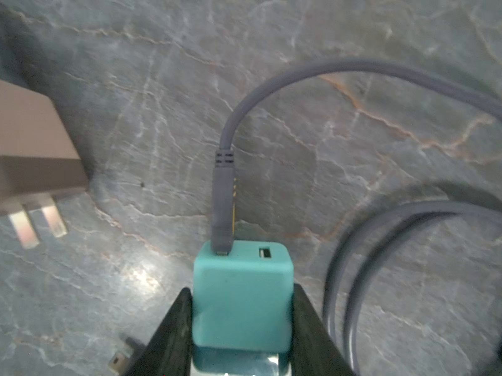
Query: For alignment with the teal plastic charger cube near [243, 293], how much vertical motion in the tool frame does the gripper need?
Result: 0.7 in up
